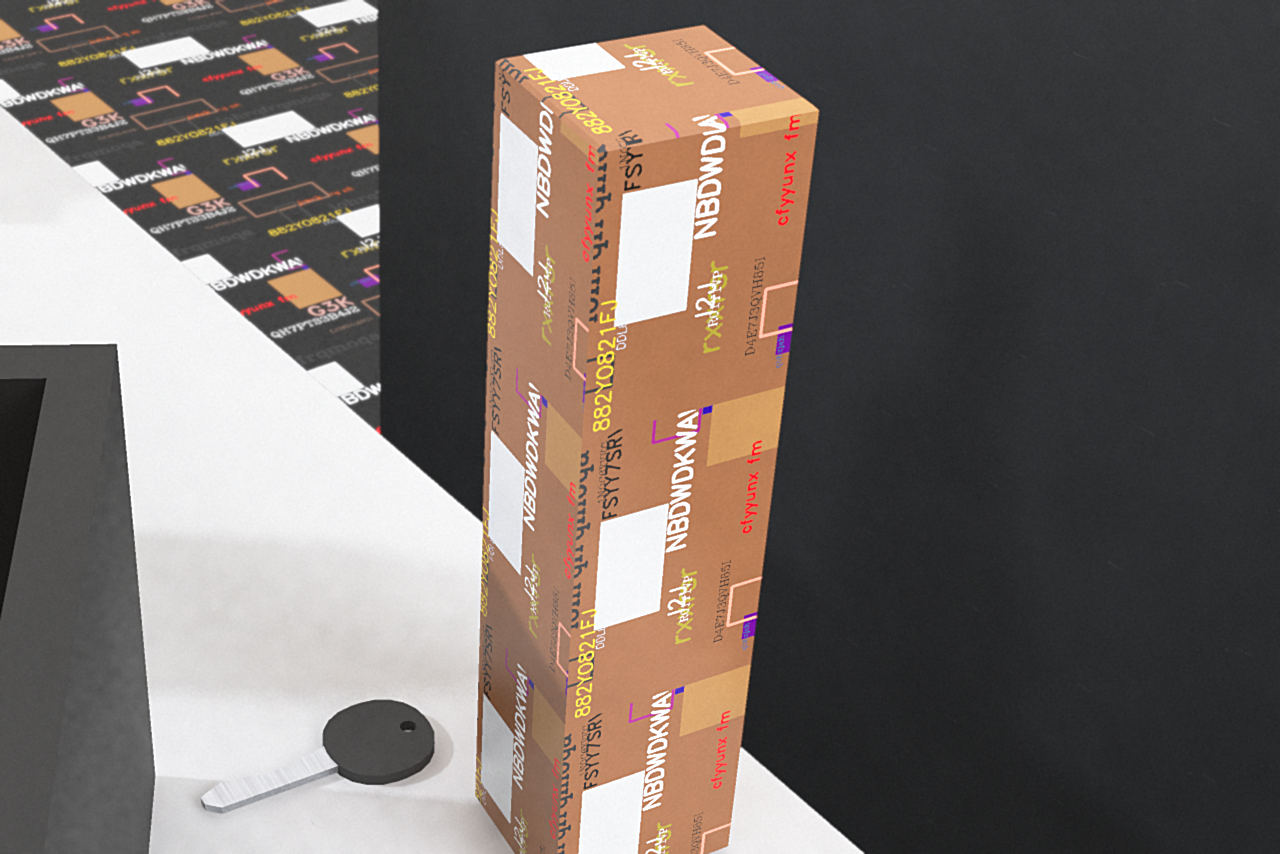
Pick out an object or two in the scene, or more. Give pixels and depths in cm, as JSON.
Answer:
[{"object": "box", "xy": [631, 433], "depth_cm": 39.7}]

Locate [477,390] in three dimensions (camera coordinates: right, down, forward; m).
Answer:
(-0.093, -0.021, 1.192)

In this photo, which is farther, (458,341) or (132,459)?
(458,341)

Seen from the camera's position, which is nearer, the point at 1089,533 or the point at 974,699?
the point at 1089,533

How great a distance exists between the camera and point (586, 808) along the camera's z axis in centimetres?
45.0

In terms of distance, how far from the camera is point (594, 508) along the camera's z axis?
0.403m

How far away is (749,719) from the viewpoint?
1074 mm

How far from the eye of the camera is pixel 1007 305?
0.833 metres

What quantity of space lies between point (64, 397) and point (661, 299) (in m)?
0.120

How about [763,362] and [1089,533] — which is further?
[1089,533]

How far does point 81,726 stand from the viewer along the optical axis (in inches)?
13.96

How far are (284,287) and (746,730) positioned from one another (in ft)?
3.171

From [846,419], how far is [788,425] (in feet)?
0.139

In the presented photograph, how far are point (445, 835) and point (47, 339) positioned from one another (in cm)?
24.8

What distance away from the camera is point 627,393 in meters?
0.391

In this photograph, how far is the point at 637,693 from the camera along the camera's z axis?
438mm

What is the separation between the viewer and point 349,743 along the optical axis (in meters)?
0.500

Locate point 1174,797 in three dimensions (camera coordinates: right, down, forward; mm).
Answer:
(217, 151, 845)
